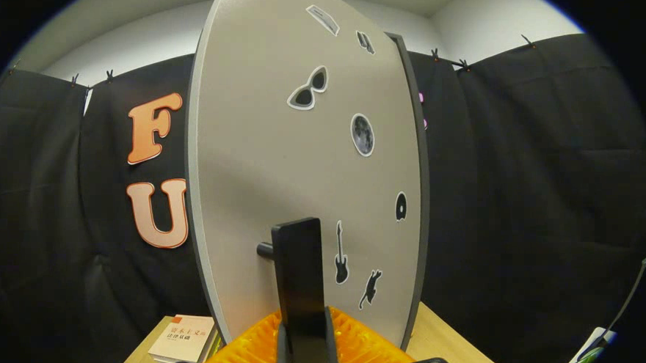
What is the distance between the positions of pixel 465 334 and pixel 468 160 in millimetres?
970

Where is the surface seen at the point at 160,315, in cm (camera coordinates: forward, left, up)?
(66.9, 67.1, -61.3)

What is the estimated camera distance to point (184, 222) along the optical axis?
0.69 m

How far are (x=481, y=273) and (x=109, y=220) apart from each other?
1.60m

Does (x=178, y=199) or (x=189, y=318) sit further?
(x=178, y=199)

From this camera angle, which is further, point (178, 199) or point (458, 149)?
point (458, 149)

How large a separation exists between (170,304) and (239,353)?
941 mm

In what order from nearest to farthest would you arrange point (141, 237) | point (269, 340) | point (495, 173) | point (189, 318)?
1. point (269, 340)
2. point (189, 318)
3. point (141, 237)
4. point (495, 173)

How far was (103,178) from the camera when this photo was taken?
657mm

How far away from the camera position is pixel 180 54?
728 millimetres

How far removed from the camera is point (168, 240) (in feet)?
2.27

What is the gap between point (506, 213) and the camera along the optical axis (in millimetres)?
779

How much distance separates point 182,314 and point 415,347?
0.87 m

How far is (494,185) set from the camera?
83.4 cm

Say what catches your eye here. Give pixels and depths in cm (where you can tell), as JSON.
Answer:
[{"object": "moon", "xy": [363, 134]}, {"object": "black cloth wall", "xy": [528, 179]}, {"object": "guitar", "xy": [340, 257]}, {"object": "shoe cabinet door", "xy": [271, 157]}, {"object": "book", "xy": [183, 339], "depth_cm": 42.8}, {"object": "wooden table", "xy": [455, 355], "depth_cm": 43.1}]

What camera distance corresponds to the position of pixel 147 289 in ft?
2.20

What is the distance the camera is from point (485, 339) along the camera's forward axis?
700 mm

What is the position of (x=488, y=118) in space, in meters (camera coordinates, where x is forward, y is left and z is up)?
(0.837, -0.720, 0.342)
